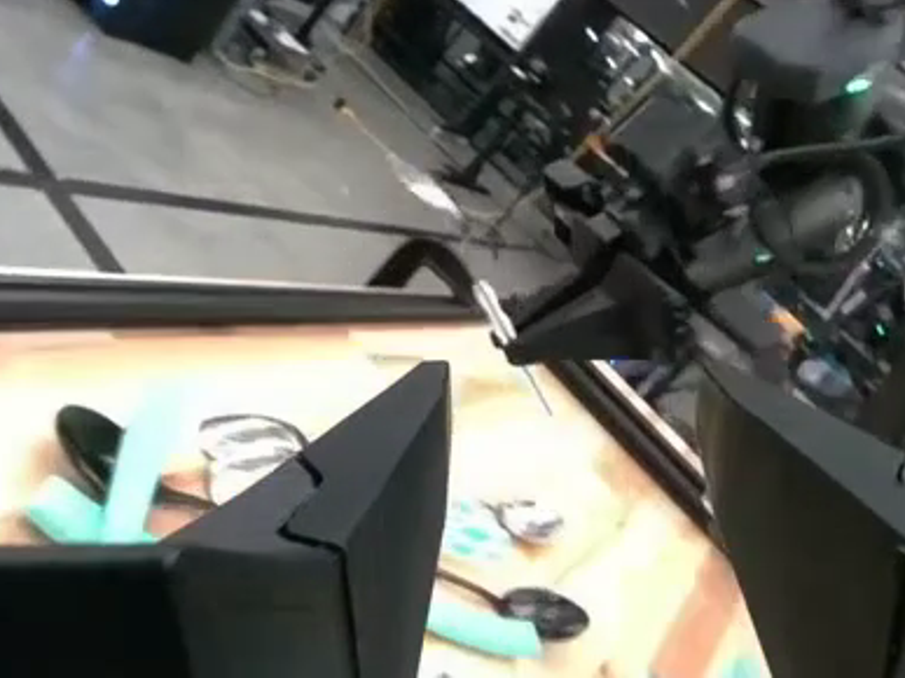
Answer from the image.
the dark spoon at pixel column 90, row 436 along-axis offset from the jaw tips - 169 millimeters
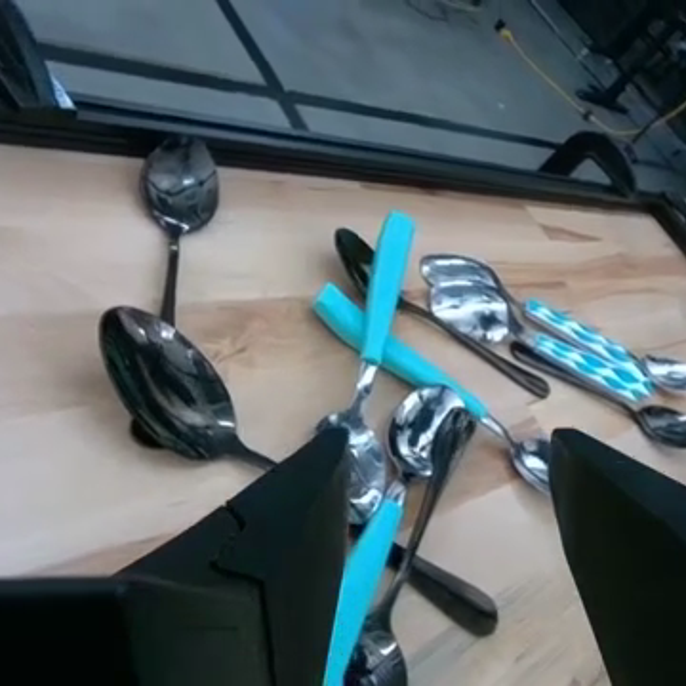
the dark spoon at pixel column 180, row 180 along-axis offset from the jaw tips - 210 millimeters
